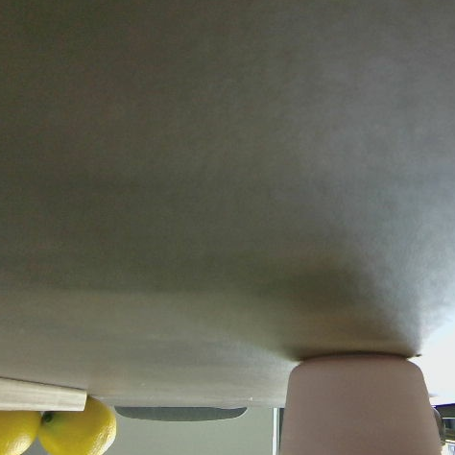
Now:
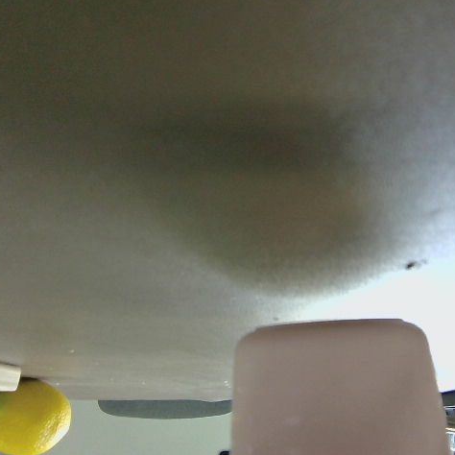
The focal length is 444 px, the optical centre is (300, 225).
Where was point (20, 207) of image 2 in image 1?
[191, 339]
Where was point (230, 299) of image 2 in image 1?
[290, 364]
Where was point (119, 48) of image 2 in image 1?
[294, 312]
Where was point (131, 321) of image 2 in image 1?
[207, 371]
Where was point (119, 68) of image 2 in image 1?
[290, 315]
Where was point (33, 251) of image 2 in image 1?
[177, 350]
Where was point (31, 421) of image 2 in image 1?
[86, 433]
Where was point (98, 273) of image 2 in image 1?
[209, 356]
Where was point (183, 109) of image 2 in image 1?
[312, 321]
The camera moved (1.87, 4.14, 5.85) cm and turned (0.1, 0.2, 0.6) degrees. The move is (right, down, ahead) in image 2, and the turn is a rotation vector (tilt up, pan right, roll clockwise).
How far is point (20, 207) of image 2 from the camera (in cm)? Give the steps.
Same point in image 1: (191, 339)
Lens distortion: small
With the camera's turn undone = (191, 339) rotated by (-0.1, -0.2, -0.6) degrees = (191, 341)
Shift in x = 191 - 20 = 171 px
Pixels from centre = 191 - 300 = -109 px
Depth = (focal length * move right - pixels from centre * move ahead) / shift = (444 * 1.87 - (-109) * 5.85) / 171 = (830.28 - (-637.65)) / 171 = 1467.93 / 171 = 8.6 cm
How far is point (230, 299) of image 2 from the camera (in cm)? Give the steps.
Same point in image 1: (290, 364)
Lens distortion: small
With the camera's turn undone = (290, 364) rotated by (-0.1, -0.2, -0.6) degrees = (290, 365)
Shift in y = 365 - 299 = 66 px
Pixels from centre = 365 - 225 = 140 px
Depth = (focal length * move down - pixels from centre * move ahead) / shift = (444 * 4.14 - 140 * 5.85) / 66 = (1838.16 - 819) / 66 = 1019.16 / 66 = 15.4 cm
